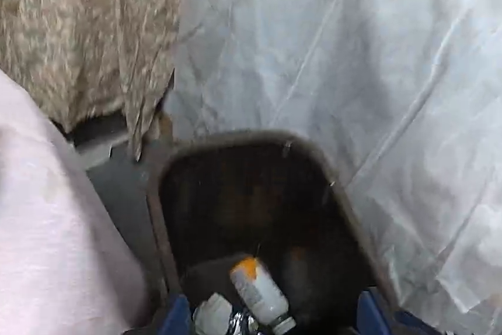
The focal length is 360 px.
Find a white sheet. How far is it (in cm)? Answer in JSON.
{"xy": [448, 75], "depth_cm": 30.3}
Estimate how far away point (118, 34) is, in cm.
66.5
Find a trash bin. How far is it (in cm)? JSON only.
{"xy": [179, 168], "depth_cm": 40.2}
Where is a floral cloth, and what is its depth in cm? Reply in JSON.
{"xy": [68, 5], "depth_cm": 53.2}
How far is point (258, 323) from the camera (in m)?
0.571
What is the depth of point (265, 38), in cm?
47.2
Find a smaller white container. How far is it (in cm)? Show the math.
Position in the image: (211, 317)
Edge pixels: (198, 306), (226, 334)
Size in pixels = √((226 − 198)² + (334 − 306)²) = 40 px
Actual size ≈ 6.6 cm
Distance from the camera = focal length × actual size / size in pixels = 360 × 6.6 / 40 = 59.4 cm
